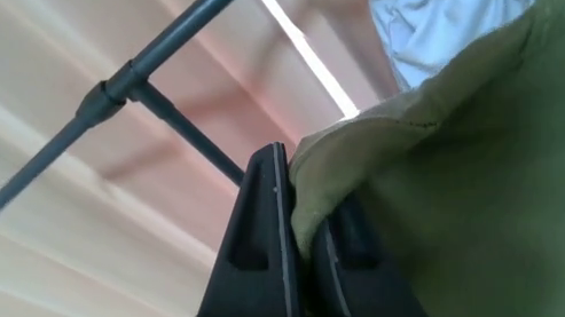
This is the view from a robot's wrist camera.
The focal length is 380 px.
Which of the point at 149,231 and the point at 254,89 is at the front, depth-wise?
The point at 254,89
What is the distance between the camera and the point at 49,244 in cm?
~72.1 cm
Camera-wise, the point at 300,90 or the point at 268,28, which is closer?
The point at 268,28
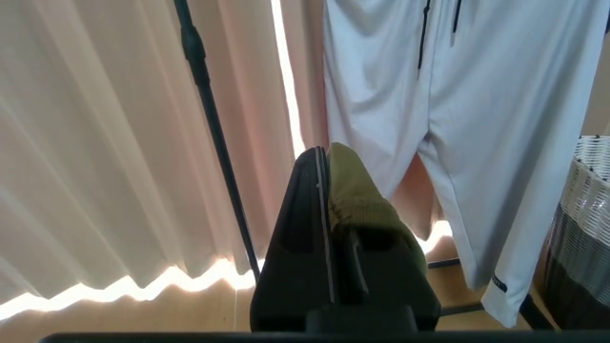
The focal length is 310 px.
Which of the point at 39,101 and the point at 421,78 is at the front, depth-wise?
The point at 421,78
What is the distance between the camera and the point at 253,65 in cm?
~73.2 cm
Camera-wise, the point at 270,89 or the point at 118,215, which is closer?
The point at 270,89
